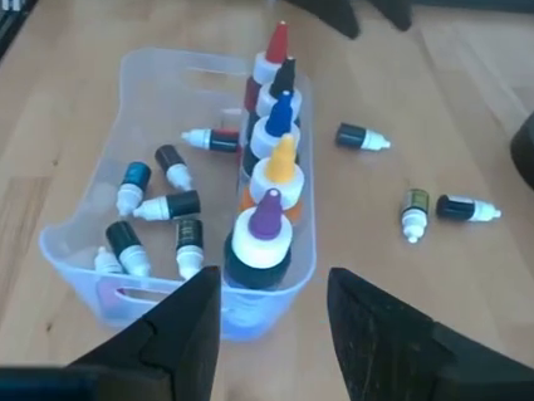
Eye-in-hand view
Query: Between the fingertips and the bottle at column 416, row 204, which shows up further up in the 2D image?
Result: the bottle at column 416, row 204
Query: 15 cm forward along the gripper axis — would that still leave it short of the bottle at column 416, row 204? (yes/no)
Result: yes
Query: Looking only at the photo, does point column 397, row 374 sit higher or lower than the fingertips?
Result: lower
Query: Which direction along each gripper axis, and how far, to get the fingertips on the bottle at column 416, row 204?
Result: 13.1 cm right, 4.1 cm down, 21.1 cm forward
